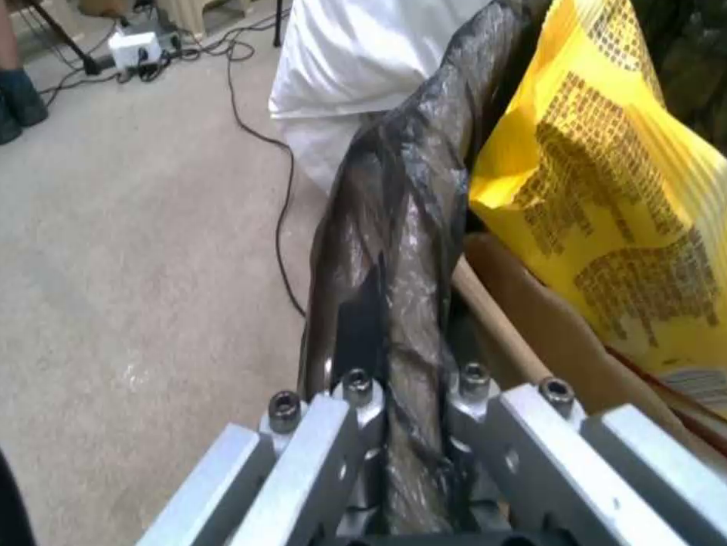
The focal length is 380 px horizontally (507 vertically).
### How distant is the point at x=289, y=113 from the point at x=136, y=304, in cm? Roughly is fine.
42 centimeters

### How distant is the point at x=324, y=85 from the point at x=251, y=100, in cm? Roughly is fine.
64 centimeters

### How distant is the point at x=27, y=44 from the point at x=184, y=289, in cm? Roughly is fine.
168 centimeters

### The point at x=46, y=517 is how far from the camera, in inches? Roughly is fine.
21 inches

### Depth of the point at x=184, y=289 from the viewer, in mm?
766 millimeters

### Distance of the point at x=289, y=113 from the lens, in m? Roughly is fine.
0.73 meters

